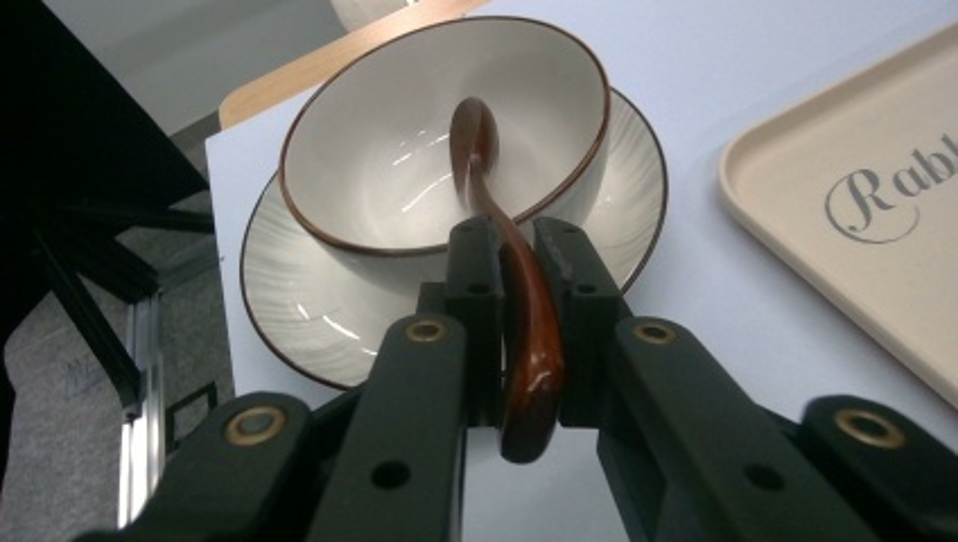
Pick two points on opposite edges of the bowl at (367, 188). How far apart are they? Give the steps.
True size ~ 10.9 cm
Edges: (288, 204), (606, 86)
Size in the image = sqrt((606 - 288)**2 + (204 - 86)**2) = 339 px
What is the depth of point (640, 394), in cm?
6.6
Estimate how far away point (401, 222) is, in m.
0.210
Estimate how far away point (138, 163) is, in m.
1.081
